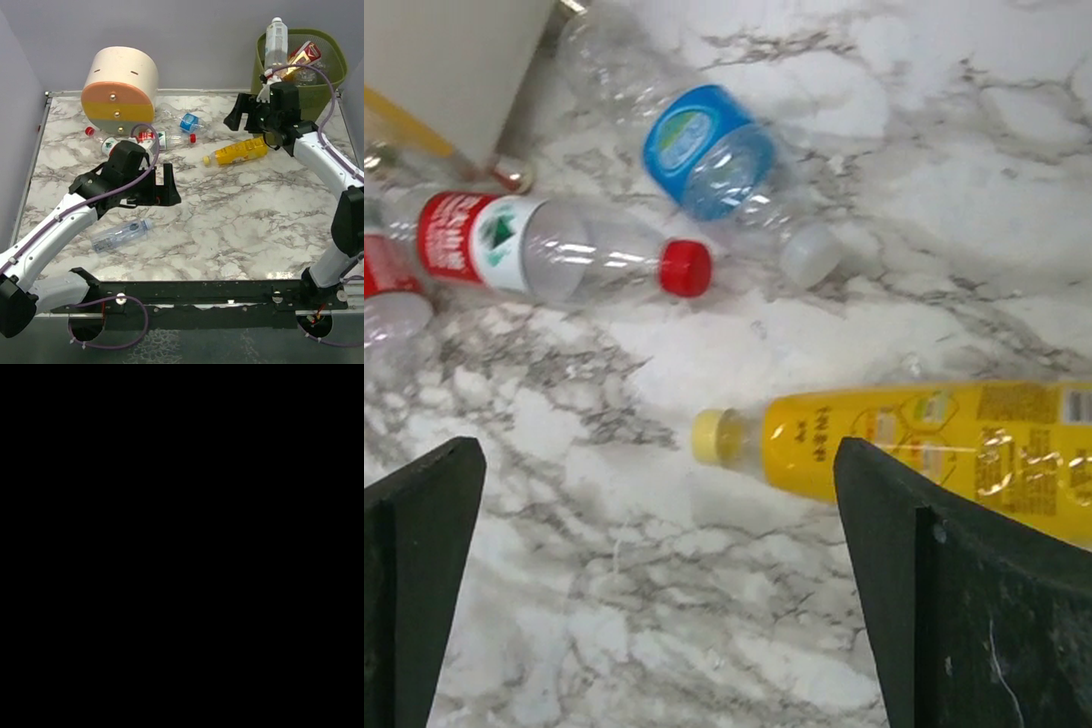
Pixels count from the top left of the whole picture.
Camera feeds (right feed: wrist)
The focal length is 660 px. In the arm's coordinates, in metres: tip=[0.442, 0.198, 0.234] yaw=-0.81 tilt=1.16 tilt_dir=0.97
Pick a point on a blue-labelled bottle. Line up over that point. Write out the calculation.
Blue-labelled bottle: pixel (709, 149)
Where the gripper would land: (849, 490)
Offset right in the picture ≈ -0.048 m
Offset up in the picture ≈ 0.173 m
Picture right, in the arm's axes = (cos(yaw), sin(yaw)) = (cos(-0.81), sin(-0.81)) = (0.689, -0.724)
Picture up, in the arm's axes = (-sin(yaw), cos(yaw)) = (0.724, 0.689)
Move = offset right × picture right + offset up × picture up = -0.048 × (0.689, -0.724) + 0.173 × (0.724, 0.689) = (0.092, 0.154) m
New position = tip + move = (0.442, 0.198) + (0.092, 0.154) = (0.534, 0.352) m
Distance to move = √(0.092² + 0.154²) = 0.179 m
Lined up to begin with (within 0.02 m)? 0.179 ≥ 0.02, so no
